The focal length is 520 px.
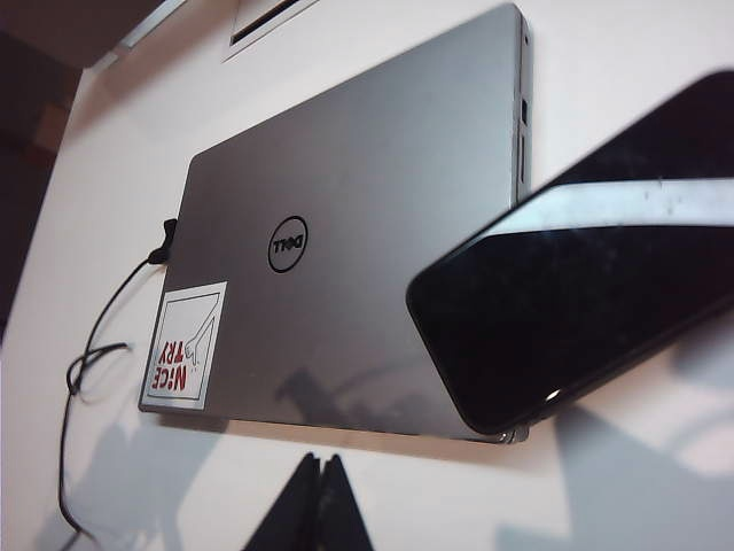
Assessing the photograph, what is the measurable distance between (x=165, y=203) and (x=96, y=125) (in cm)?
35.2

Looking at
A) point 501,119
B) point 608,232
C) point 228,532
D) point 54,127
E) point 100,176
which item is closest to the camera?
point 608,232

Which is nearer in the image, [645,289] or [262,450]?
[645,289]

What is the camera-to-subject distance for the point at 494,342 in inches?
8.52

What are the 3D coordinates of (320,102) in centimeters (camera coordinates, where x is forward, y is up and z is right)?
(37.0, 12.1, -3.8)

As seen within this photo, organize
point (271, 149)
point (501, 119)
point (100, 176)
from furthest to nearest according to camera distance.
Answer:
point (100, 176) → point (271, 149) → point (501, 119)

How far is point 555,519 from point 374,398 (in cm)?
9.7

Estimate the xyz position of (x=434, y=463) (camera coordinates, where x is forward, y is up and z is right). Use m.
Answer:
(0.249, -0.090, 0.029)

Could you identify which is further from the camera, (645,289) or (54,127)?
(54,127)

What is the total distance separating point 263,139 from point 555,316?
28.4 cm

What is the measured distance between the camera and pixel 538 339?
0.207 metres

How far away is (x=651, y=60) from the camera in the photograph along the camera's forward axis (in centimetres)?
23.8

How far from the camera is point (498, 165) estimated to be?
0.254 metres

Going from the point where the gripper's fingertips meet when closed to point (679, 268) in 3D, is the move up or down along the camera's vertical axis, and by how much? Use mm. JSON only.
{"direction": "up", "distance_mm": 39}

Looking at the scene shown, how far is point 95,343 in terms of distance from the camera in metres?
0.562

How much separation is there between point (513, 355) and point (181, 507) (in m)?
0.287

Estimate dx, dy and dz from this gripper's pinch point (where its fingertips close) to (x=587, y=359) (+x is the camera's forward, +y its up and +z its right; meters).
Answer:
(0.099, 0.005, 0.089)

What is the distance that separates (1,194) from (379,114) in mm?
3092

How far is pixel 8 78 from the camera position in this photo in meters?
2.501

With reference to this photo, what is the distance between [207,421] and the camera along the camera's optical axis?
386mm

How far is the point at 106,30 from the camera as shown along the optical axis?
738mm

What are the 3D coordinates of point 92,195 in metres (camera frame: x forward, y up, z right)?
(0.709, 0.105, -0.380)

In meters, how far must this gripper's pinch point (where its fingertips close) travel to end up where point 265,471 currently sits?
0.254

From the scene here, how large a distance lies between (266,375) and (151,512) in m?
0.174

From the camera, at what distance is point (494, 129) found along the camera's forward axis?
0.857 ft

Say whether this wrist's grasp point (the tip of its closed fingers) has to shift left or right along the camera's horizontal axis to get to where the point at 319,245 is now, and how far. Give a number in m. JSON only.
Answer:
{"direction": "left", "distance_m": 0.025}
